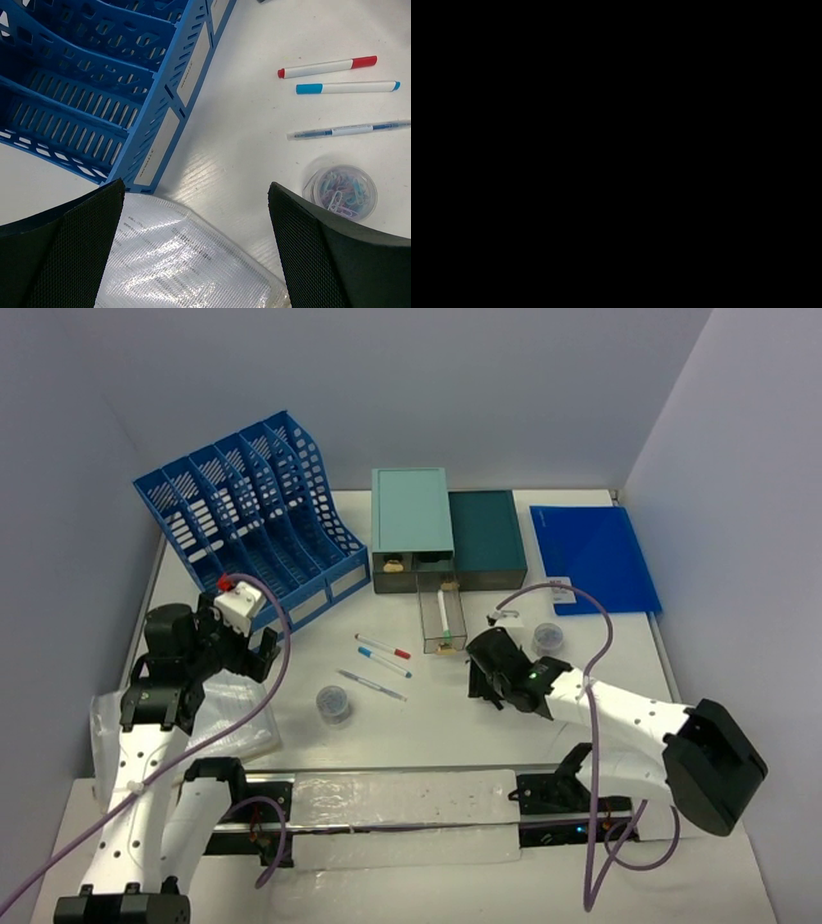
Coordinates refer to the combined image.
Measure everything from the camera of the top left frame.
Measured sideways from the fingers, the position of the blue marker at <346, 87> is 18.3 cm right.
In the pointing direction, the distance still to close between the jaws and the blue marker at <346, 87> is 18.7 cm.
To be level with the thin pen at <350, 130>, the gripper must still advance 13.8 cm.
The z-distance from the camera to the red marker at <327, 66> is 32.1 cm.
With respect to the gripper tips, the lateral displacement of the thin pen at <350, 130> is 18.2 cm right.
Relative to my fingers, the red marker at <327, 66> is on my right.
